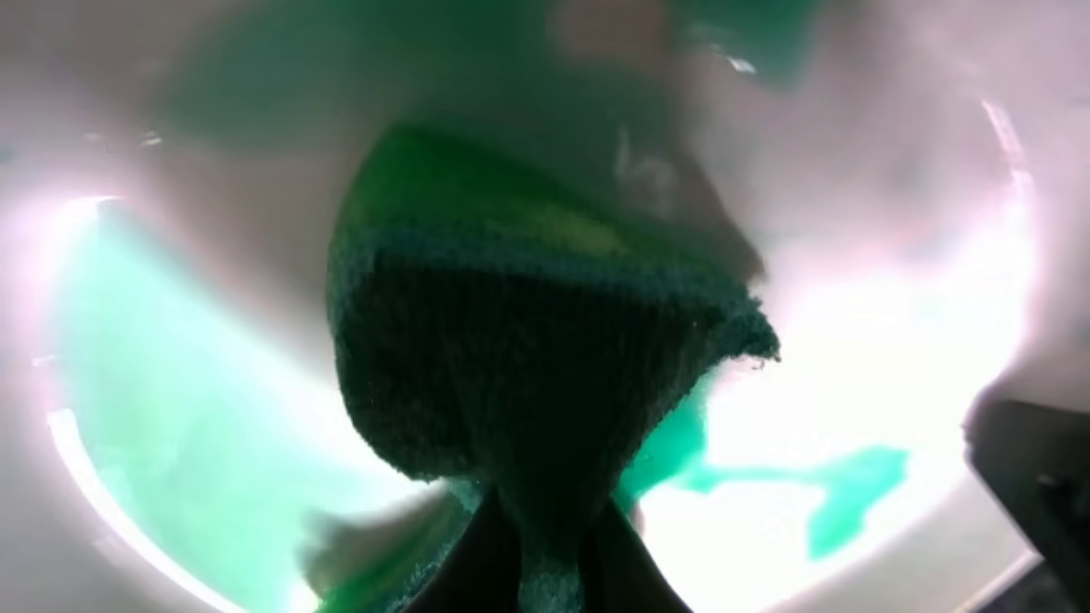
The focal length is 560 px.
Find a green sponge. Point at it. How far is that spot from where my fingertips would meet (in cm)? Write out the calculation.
Where the fingertips would meet: pixel (543, 503), depth ≈ 9.5 cm
Green sponge: pixel (535, 317), depth ≈ 7.7 cm
Ahead = object depth - fingertip depth = 7.7 - 9.5 = -1.8 cm
Right of the fingertips ≈ -0.1 cm
Down from the fingertips ≈ -3.2 cm
Straight-line distance = √(ahead² + right² + down²) = √((-1.8)² + (-0.1)² + (-3.2)²) = 3.7 cm
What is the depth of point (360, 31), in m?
0.07
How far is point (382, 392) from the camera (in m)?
0.09
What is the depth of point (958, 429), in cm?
11.9
